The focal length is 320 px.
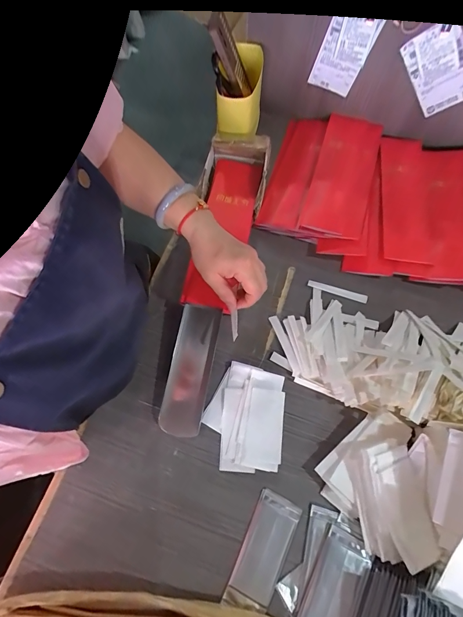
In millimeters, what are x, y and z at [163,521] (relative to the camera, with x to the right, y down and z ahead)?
(-81, 253, 384)

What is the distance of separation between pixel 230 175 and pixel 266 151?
72 millimetres

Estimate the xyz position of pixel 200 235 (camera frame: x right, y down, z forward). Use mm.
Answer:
(-38, -90, 395)

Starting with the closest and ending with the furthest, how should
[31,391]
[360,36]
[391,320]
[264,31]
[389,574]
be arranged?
[31,391]
[389,574]
[391,320]
[360,36]
[264,31]

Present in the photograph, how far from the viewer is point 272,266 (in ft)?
1.711

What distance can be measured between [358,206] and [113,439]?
1.651ft

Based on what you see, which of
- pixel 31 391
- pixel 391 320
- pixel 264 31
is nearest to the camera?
pixel 31 391

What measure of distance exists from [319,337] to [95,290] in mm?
302

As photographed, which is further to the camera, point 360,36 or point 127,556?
point 360,36

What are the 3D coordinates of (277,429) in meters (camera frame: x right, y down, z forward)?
(0.059, 0.156, 0.417)

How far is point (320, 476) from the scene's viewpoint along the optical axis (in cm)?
38.9

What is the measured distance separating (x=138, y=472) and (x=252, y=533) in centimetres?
15.3

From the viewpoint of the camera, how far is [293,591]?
35.4 centimetres

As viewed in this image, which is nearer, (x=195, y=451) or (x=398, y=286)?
(x=195, y=451)

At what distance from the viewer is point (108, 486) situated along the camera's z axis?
39.7cm

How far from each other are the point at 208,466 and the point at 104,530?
13.9cm

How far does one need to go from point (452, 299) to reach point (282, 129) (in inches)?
19.34

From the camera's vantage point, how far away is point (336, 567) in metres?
0.355

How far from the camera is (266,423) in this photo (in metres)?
0.418

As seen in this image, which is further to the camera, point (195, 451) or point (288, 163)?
point (288, 163)

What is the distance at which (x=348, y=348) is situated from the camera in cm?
44.1

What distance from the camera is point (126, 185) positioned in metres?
0.400

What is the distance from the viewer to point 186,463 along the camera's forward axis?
0.408 metres
